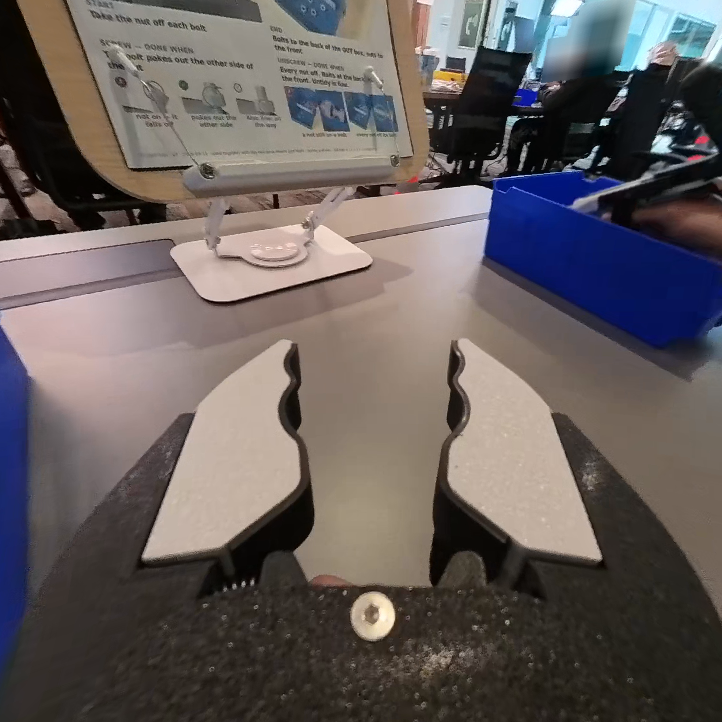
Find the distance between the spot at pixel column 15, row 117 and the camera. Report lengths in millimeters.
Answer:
1227 millimeters from the camera.
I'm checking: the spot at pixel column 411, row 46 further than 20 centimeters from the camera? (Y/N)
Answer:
Y
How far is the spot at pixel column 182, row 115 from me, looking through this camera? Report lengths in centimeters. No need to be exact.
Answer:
29 centimeters from the camera.
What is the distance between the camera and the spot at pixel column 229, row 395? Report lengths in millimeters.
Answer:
It's 98 millimeters away.
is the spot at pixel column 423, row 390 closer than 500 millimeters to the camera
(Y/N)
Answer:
Y
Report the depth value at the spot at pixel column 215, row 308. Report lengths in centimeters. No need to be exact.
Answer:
Estimated at 38 centimeters.
